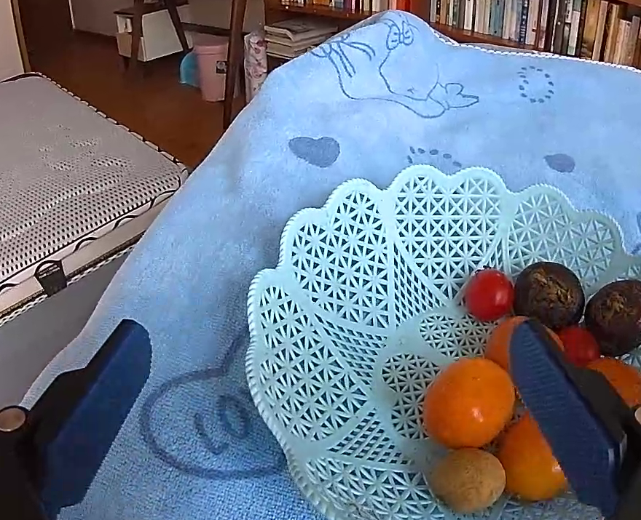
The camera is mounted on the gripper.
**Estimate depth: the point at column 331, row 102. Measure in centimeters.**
~33.5 centimeters.

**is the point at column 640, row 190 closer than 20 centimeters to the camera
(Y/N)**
N.

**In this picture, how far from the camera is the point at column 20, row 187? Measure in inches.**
~38.5 inches.

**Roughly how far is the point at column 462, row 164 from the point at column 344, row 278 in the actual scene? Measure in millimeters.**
~175 millimeters.

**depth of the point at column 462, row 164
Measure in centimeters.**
~33.8 centimeters.

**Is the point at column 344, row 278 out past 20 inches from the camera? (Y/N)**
N.

